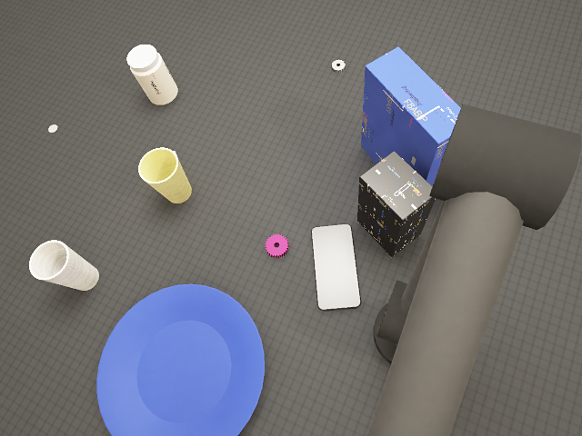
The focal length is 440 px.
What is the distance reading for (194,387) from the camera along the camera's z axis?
686 millimetres

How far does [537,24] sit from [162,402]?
3.298 feet

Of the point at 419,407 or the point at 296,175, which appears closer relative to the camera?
the point at 419,407

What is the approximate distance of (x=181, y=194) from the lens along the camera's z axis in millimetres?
798

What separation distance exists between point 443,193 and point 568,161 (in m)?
0.09

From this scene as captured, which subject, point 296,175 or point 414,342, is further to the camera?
point 296,175

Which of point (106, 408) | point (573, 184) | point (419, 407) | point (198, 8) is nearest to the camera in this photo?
point (419, 407)

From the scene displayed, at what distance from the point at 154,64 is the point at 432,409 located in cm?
75.5

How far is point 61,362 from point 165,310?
194mm

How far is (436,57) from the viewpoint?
0.89m

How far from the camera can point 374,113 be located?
27.27 inches

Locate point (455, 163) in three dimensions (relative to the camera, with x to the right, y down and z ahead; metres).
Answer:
(0.124, -0.041, 0.329)

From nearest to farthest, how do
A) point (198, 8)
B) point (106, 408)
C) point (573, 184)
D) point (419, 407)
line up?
point (419, 407) → point (106, 408) → point (573, 184) → point (198, 8)

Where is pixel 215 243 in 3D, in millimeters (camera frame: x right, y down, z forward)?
(-134, 46, 783)

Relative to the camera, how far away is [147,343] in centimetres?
72.2

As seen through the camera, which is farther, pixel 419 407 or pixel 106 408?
pixel 106 408

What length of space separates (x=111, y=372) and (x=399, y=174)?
0.54 meters

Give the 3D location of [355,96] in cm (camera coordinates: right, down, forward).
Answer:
(12.8, -24.3, 87.4)

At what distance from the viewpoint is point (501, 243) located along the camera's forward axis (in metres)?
0.33

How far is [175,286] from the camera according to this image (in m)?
0.73

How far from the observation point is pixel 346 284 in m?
0.72

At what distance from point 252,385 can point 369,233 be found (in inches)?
12.30

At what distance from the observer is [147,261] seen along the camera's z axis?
78.5cm
